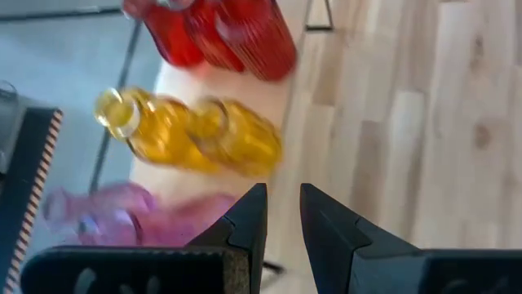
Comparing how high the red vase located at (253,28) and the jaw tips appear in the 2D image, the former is higher.
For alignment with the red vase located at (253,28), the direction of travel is left.
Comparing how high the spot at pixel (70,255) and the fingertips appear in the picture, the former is lower.
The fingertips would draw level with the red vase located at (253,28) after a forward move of 15.2 cm.
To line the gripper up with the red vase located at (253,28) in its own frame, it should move 1.9 cm to the left and 7.5 cm up.
